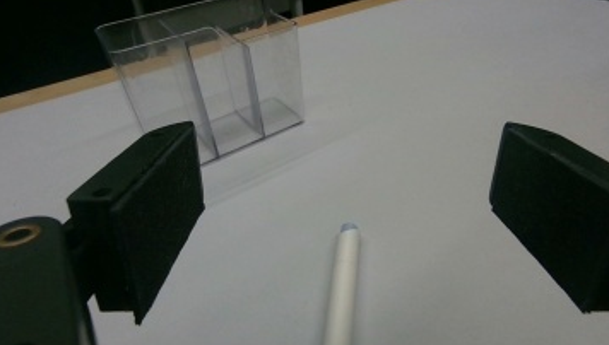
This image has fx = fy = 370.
depth reading for the pen at pixel (339, 296):
192 mm.
depth reading for the point at (404, 327):
183 mm.
depth reading for the point at (531, 103):
325 mm.
depth reading for the point at (69, 21):
1732 mm.
depth reading for the point at (471, 91):
352 mm.
depth reading for the point at (207, 166):
303 mm.
